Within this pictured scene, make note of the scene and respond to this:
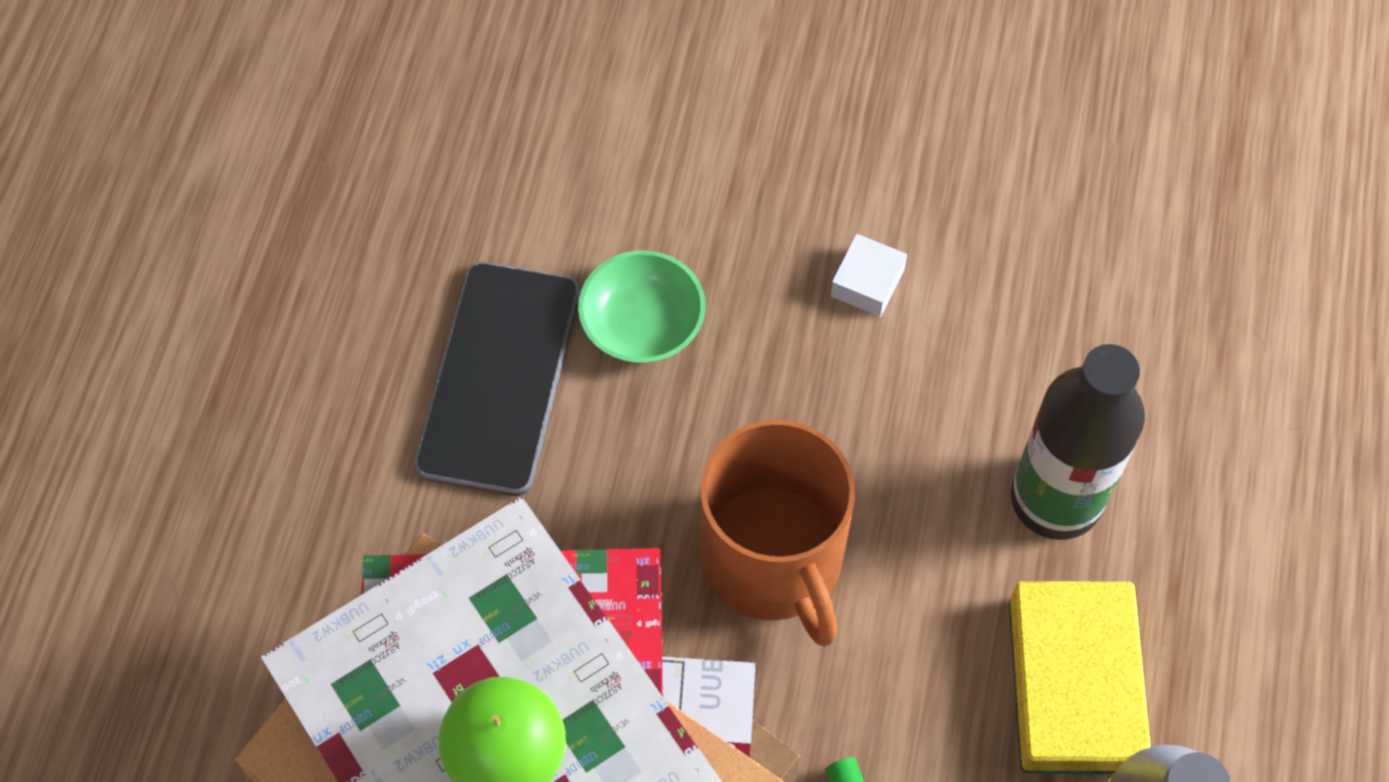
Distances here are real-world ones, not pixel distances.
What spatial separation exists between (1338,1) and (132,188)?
82.9cm

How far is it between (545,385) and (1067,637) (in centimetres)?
35.2

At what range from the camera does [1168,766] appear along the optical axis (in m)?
0.985

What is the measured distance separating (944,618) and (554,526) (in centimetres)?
24.0

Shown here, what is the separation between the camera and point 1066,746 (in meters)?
1.119

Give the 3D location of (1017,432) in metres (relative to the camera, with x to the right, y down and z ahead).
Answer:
(0.200, 0.026, 1.238)

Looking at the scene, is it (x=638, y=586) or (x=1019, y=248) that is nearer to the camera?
(x=638, y=586)

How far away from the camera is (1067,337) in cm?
126.7

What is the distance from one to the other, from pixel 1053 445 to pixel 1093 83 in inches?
13.66

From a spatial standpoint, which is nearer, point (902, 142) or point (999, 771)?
point (999, 771)

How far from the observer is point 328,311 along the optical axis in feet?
4.177

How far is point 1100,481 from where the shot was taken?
1129mm

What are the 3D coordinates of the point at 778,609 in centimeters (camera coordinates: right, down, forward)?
(4.9, 12.8, 116.7)

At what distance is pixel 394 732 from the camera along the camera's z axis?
100.3 centimetres

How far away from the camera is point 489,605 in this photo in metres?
1.033

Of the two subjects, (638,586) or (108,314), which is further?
(108,314)

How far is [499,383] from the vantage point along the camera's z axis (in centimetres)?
124.2
